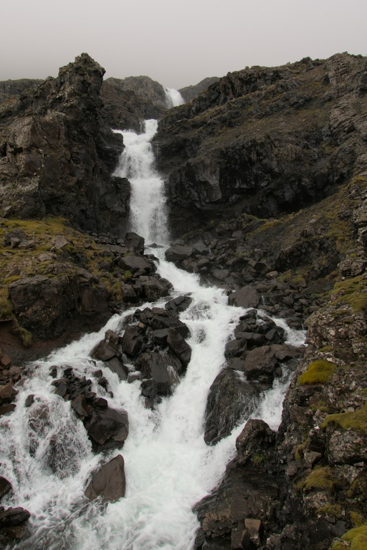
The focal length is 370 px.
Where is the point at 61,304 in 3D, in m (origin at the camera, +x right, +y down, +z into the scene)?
(-8.65, 2.00, 25.60)

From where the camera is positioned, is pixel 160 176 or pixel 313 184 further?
pixel 160 176

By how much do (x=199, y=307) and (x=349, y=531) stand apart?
20.2 m

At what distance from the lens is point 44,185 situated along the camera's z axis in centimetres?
3994

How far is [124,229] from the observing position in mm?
50970

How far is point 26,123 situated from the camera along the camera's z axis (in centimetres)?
3985

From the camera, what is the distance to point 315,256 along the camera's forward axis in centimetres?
3630

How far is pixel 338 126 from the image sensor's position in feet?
150

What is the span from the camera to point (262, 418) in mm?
20027

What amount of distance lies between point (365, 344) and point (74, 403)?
14.2m

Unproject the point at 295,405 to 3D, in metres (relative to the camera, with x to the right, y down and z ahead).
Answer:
(4.13, 4.81, 14.88)

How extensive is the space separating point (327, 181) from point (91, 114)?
32.7m

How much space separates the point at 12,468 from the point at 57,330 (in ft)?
31.1

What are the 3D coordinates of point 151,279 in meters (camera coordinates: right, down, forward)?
(-2.94, 0.26, 33.33)

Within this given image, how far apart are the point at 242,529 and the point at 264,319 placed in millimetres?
15031

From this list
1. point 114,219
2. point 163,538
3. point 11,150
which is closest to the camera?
point 163,538

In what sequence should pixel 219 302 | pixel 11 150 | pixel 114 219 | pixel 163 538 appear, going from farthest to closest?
pixel 114 219 → pixel 11 150 → pixel 219 302 → pixel 163 538

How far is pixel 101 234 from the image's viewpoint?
1743 inches

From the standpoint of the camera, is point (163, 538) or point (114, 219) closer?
point (163, 538)

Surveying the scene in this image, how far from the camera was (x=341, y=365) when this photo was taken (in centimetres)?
1525

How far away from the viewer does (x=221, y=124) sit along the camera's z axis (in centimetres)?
5799

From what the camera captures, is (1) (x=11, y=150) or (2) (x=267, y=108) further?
(2) (x=267, y=108)

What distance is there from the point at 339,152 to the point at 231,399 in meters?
34.1
